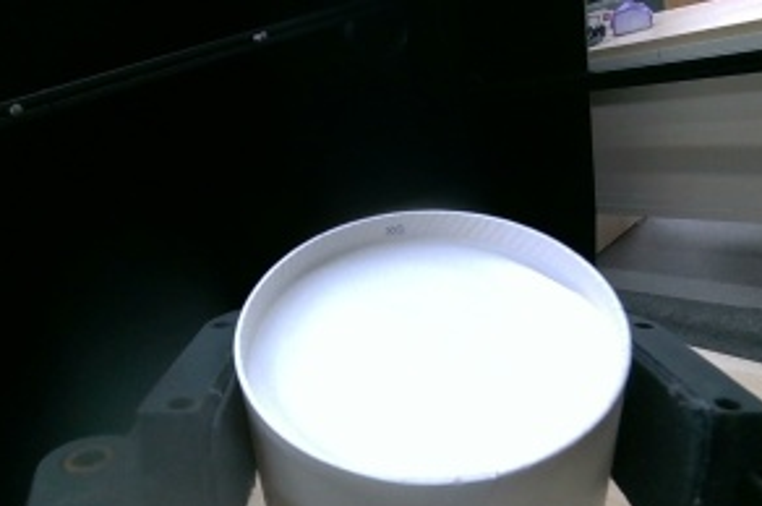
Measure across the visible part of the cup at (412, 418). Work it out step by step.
Actual span ≈ 4.7 cm
Edge pixels: (249, 418), (617, 418)
Span in the image = 617 − 249 = 368 px
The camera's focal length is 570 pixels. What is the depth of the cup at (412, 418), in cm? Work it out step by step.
Distance = focal length × actual span / span in the image = 570 × 4.7 / 368 = 7.3 cm
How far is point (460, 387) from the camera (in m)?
0.077
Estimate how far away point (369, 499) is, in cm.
6.6
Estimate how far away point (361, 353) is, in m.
0.082
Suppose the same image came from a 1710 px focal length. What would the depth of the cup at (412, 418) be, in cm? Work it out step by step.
Distance = focal length × actual span / span in the image = 1710 × 4.7 / 368 = 21.8 cm
